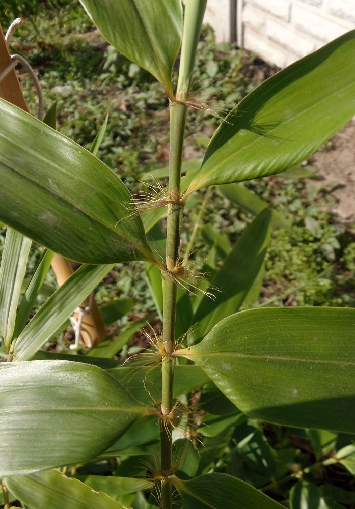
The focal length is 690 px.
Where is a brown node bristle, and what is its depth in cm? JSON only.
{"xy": [205, 104], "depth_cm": 34.2}
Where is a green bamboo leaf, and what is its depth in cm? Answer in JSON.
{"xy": [235, 276], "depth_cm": 52.1}
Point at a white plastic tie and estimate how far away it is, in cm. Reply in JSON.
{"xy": [79, 323], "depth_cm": 54.4}
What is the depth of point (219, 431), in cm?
50.7
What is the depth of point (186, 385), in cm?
42.5
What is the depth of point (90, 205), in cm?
35.3
